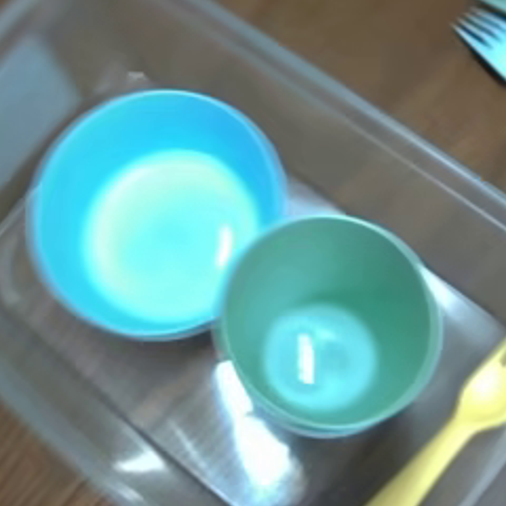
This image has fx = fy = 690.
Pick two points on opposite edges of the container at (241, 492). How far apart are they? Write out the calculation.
Physical size: about 18.4 cm
Edge pixels: (114, 502), (401, 126)
Size in the image = sqrt((401 - 114)^2 + (502 - 126)^2) = 473 px
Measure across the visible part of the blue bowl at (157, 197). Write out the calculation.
Physical size: about 12.2 cm
Edge pixels: (76, 314), (221, 102)
Size in the image = sqrt((221 - 76)^2 + (314 - 102)^2) = 257 px
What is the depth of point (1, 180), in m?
0.37
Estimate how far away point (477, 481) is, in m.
0.33
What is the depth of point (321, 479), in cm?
34.4
